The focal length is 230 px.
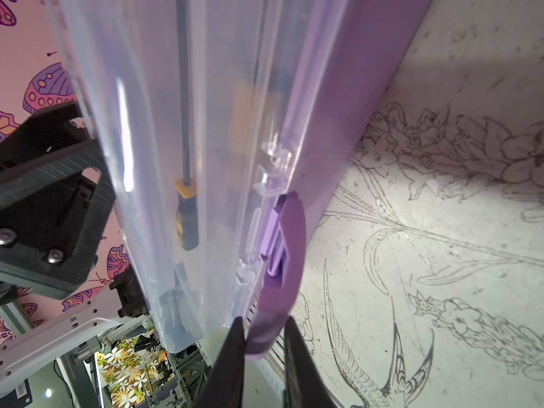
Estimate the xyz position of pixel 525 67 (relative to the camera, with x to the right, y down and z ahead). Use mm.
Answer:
(92, -46, 87)

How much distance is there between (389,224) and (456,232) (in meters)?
0.03

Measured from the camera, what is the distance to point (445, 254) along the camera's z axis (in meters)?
0.13

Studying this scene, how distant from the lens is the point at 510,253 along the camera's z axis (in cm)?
10.6

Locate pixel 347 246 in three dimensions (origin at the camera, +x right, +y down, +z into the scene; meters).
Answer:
(0.056, 0.030, 0.176)

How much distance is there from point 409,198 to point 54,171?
0.593 ft

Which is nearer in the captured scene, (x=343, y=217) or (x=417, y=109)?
(x=417, y=109)

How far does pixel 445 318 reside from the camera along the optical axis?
0.14 m

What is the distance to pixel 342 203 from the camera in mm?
167

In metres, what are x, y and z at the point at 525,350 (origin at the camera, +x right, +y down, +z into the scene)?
(0.118, 0.064, 0.113)

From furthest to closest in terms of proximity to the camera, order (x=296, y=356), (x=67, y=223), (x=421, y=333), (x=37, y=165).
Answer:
(x=421, y=333)
(x=67, y=223)
(x=37, y=165)
(x=296, y=356)

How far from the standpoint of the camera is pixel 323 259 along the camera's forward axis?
199 mm

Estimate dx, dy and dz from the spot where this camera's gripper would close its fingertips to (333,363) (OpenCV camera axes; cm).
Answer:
(6.4, 10.1, 14.0)

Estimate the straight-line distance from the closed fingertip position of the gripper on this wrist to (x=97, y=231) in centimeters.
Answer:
10.4

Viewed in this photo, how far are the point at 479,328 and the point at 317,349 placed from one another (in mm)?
162

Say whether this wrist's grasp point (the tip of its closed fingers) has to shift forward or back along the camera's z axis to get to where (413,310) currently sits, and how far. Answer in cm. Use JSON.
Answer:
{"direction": "forward", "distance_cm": 5.5}

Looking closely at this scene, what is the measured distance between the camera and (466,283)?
123 millimetres

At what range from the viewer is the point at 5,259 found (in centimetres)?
10.2

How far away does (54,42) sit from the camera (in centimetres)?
45.7

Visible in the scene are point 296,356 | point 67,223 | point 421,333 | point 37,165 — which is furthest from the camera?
point 421,333

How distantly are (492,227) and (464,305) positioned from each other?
4.5cm

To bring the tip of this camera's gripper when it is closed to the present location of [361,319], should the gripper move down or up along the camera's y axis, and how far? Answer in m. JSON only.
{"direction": "down", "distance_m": 0.036}

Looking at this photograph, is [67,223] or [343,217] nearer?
[67,223]

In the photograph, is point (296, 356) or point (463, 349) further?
point (463, 349)

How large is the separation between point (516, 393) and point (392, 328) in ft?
0.19

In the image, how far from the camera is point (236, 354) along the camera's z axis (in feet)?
0.24

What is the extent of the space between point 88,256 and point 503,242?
206mm
